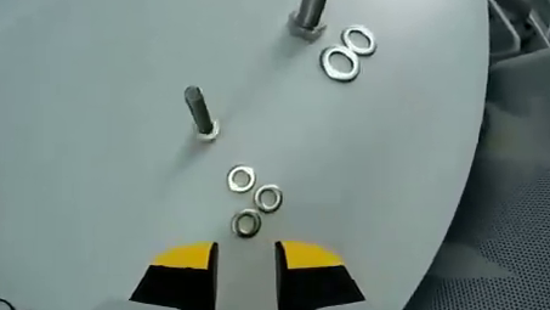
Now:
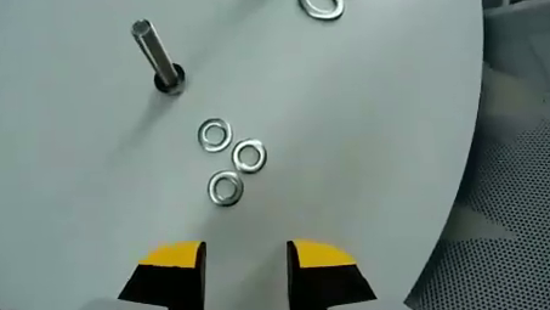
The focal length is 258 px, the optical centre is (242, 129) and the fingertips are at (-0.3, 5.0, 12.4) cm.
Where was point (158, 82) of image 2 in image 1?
[195, 129]
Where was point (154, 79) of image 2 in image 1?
[192, 126]
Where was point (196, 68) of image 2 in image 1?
[229, 118]
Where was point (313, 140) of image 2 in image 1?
[322, 187]
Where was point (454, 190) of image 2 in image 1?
[446, 227]
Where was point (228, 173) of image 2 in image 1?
[249, 210]
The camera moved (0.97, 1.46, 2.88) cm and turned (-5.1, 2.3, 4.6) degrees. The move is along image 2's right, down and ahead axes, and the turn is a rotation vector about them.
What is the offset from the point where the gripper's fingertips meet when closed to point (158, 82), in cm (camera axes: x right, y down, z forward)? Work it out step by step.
Same point in image 1: (195, 129)
Lens distortion: too large to triangulate
Depth by eye ≈ 14.0 cm
Right of the camera ≈ -4.8 cm
Down from the camera ≈ -2.7 cm
Offset = (right, down, depth) − fingertips = (-4.8, -2.7, 14.0) − (-0.3, 5.0, 12.4) = (-4.5, -7.7, 1.6) cm
Is that point where the fingertips would close? no
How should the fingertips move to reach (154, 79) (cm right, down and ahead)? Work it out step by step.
Same point in image 1: (192, 126)
Lens distortion: too large to triangulate
Depth by eye ≈ 14.1 cm
Right of the camera ≈ -5.0 cm
Down from the camera ≈ -2.9 cm
Offset = (right, down, depth) − fingertips = (-5.0, -2.9, 14.1) − (-0.3, 5.0, 12.4) = (-4.7, -7.9, 1.7) cm
Is that point where the fingertips would close? no
